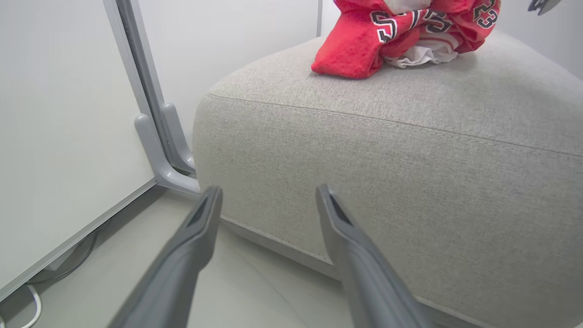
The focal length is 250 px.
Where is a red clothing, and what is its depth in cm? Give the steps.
Location: (398, 36)
Edges: (325, 39), (485, 39)
Size in pixels = 485 - 325 = 160 px
Actual size: about 19.4 cm
Depth = focal length * actual size / size in pixels = 250 * 19.4 / 160 = 30.3 cm
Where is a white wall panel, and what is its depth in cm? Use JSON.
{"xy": [28, 126], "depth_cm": 38.6}
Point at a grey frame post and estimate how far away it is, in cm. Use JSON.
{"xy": [155, 136], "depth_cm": 60.5}
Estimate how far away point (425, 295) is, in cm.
30.0
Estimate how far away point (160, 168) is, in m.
0.64
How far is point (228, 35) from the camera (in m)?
0.75
